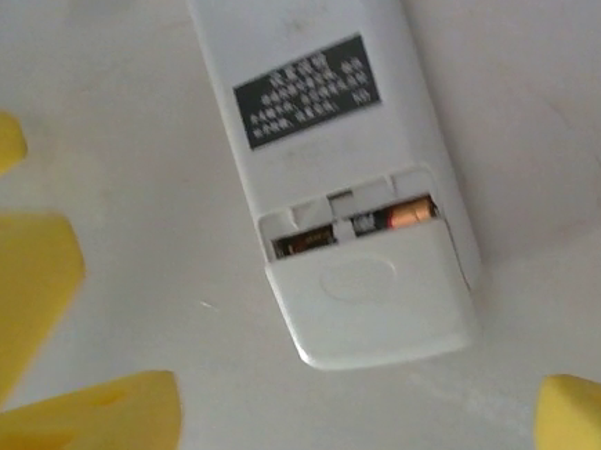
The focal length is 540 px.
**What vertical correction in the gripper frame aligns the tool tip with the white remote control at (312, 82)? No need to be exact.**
For the arm to point straight at the white remote control at (312, 82), its up/down shift in the gripper's own frame is 4 centimetres up.

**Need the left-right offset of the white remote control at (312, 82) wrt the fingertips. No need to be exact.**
Seen from the wrist camera, the white remote control at (312, 82) is offset from the fingertips by 1 centimetre left.

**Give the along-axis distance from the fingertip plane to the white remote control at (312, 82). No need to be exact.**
Only counting the approach direction, the white remote control at (312, 82) is forward of the fingertip plane by 6 centimetres.

